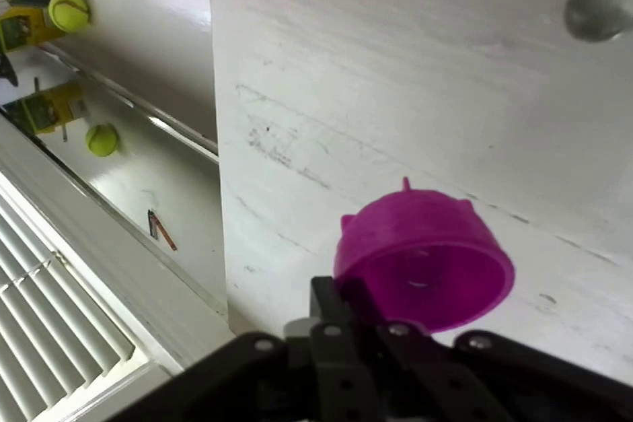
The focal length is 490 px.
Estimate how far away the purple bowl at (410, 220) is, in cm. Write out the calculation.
Actual size ≈ 4.7 cm
Opposite edges: (357, 303), (481, 220)
Apparent size = √((481 − 357)² + (303 − 220)²) = 149 px
Depth = focal length × actual size ÷ apparent size = 490 × 4.7 ÷ 149 = 15.5 cm
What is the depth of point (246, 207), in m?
0.363
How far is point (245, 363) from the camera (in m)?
0.111
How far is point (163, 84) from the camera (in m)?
0.800
